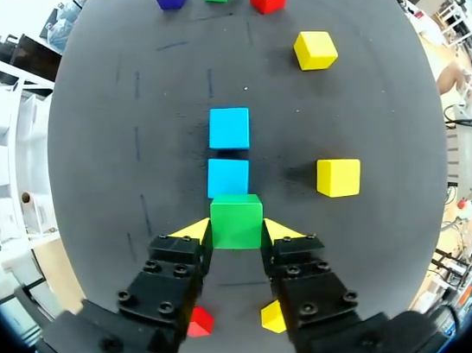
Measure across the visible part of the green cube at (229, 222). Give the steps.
Real size: about 3.0 cm
Edges: (210, 222), (263, 222)
Size in the image = 263 - 210 = 53 px
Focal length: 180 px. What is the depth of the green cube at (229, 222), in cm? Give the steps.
Distance = focal length * real size / size in the image = 180 * 3.0 / 53 = 10.2 cm
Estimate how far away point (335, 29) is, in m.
0.162
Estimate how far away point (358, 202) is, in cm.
15.4
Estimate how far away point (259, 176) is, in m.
0.161
